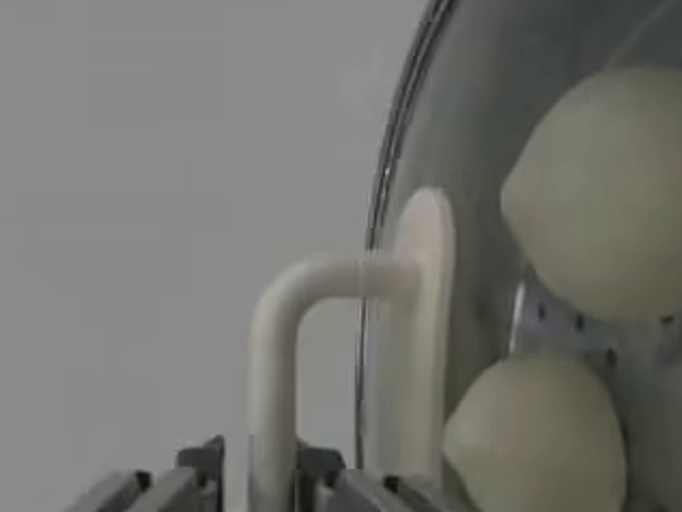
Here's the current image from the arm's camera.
How far into the scene is the spot at pixel [35, 196], counting from the camera? Answer in centimetres. Number only.
48.2
Along the viewing direction, how far away is the spot at pixel [351, 74]? Answer in centimetres. Number only.
54.5
The spot at pixel [48, 183] is how far from the camera? Answer in centimetres. Number only.
48.5
Tell me how far into the scene the spot at pixel [69, 396] sits, measured from the camera. Answer in centimetres. Number only.
48.0
The spot at pixel [605, 470] or the spot at pixel [192, 248], farther from camera?
spot at pixel [192, 248]
What's the length of the vector from the spot at pixel [192, 248] to the spot at pixel [69, 396]? Answer in centimetres. Number only.
13.8
